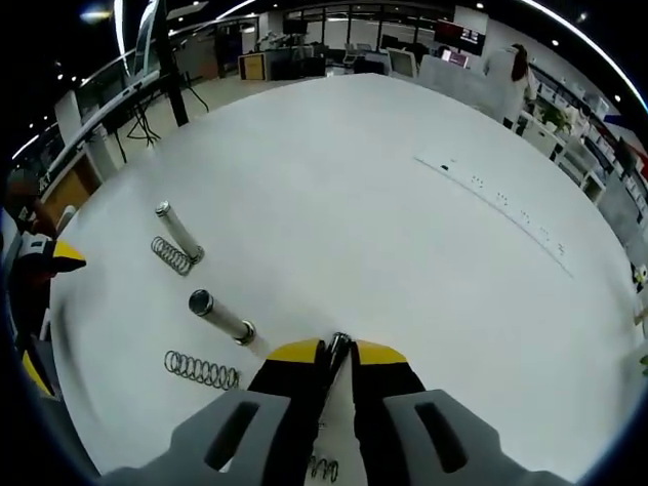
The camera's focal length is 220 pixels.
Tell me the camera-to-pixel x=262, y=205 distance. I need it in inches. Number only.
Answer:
7.6
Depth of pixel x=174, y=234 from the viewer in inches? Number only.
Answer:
5.0
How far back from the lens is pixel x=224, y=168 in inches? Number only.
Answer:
9.2
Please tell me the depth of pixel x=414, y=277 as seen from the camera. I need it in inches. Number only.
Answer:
5.9
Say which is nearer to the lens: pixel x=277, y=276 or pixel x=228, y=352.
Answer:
pixel x=228, y=352
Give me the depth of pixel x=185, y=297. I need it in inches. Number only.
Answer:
5.4
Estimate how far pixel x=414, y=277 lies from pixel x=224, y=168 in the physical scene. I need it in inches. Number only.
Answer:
9.3
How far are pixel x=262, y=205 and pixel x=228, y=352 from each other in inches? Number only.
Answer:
5.1
